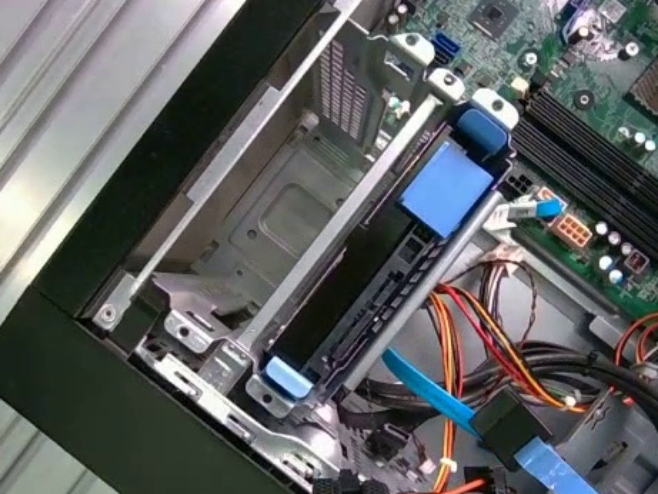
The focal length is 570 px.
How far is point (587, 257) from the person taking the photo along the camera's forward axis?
1.100 ft

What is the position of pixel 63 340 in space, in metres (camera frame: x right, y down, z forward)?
(-0.085, 0.030, 0.176)

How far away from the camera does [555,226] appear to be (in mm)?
327

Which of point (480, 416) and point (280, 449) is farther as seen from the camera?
point (280, 449)

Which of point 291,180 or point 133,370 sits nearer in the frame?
point 133,370

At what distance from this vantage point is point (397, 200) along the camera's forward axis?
0.638 ft

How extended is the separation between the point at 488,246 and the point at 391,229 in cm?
16.9

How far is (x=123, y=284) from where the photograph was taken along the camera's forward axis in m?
0.183

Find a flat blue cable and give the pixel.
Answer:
(428, 390)

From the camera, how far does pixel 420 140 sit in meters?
0.203

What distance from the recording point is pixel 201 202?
184 mm

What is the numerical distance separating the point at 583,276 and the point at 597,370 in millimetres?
70

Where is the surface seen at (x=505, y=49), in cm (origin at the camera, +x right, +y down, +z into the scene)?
(10.4, -11.6, 34.3)

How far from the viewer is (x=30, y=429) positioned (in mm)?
350

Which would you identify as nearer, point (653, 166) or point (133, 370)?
point (133, 370)

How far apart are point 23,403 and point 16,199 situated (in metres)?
0.223

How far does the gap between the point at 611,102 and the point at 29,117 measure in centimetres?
35.8

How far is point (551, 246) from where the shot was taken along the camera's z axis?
33.7cm
